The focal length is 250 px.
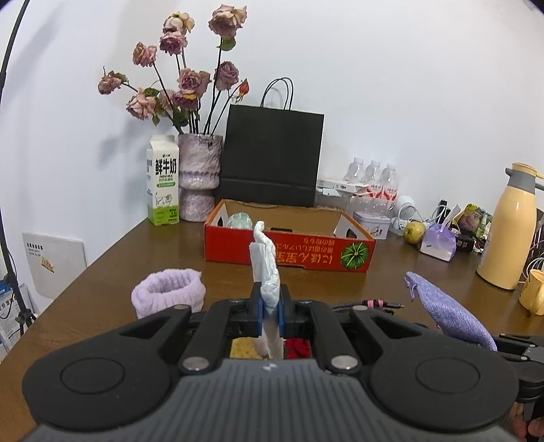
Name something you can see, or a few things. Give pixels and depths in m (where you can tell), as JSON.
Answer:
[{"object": "milk carton", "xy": [162, 180], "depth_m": 0.595}, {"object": "lilac headband", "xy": [168, 287]}, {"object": "purple woven pouch", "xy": [449, 313], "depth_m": 0.203}, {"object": "white cloth bag", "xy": [266, 269], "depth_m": 0.121}, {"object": "cream thermos", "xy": [510, 226]}, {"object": "wooden table", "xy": [102, 289], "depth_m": 0.325}]

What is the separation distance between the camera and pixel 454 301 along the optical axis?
21.7 cm

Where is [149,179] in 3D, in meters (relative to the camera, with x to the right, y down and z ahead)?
(-0.314, -0.124, 0.596)

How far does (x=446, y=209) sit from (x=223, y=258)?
0.827 meters

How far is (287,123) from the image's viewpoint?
62.0 cm

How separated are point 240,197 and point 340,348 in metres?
0.622

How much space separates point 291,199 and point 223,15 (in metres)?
0.485

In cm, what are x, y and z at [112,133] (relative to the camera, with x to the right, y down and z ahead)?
(-53.1, -31.2, 68.6)

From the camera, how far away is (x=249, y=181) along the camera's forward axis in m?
0.659

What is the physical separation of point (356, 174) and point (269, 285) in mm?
728

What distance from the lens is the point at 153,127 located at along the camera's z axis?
698 mm

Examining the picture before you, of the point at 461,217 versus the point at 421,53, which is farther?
the point at 461,217

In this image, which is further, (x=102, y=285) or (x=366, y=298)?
(x=366, y=298)

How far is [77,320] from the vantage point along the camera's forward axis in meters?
0.246

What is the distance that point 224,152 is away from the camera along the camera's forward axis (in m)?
0.635

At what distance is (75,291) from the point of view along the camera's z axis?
0.300 metres

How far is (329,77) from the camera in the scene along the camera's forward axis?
0.682 metres

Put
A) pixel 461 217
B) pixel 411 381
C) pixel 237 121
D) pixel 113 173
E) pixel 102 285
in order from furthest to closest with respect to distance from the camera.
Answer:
pixel 461 217, pixel 113 173, pixel 237 121, pixel 102 285, pixel 411 381
